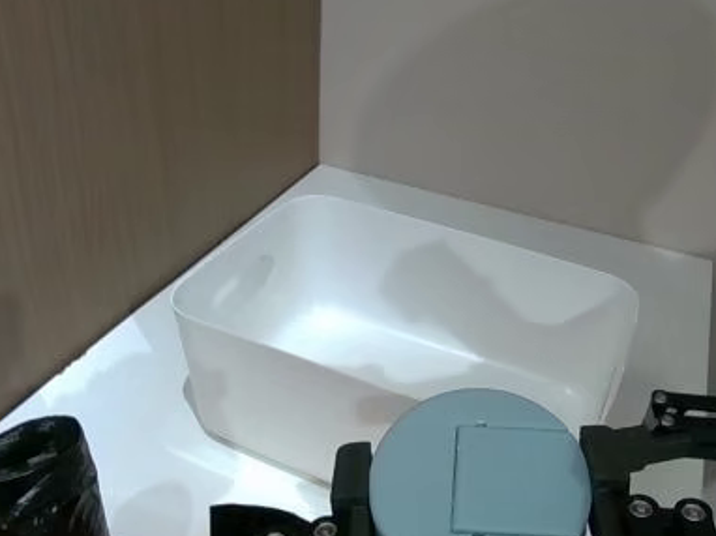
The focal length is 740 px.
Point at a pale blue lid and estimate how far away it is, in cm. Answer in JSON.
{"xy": [478, 480], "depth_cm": 17.0}
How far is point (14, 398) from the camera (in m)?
0.553
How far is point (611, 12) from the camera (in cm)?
75.4
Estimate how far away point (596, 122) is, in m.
0.809
